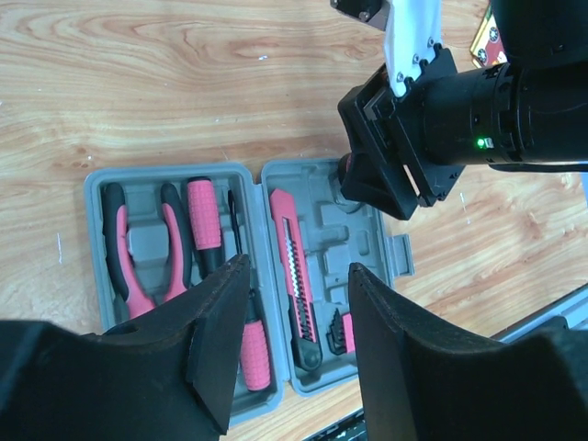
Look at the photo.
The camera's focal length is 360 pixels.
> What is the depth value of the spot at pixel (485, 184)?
approximately 0.467m
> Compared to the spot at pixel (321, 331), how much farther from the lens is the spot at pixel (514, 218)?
approximately 0.159m
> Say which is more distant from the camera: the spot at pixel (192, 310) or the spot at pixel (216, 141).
the spot at pixel (216, 141)
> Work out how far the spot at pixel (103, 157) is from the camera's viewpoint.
approximately 0.269m
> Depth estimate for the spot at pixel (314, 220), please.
approximately 0.338m
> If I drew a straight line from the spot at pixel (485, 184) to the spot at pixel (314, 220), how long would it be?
approximately 0.267m
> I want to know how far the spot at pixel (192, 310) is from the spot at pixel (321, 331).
approximately 0.256m
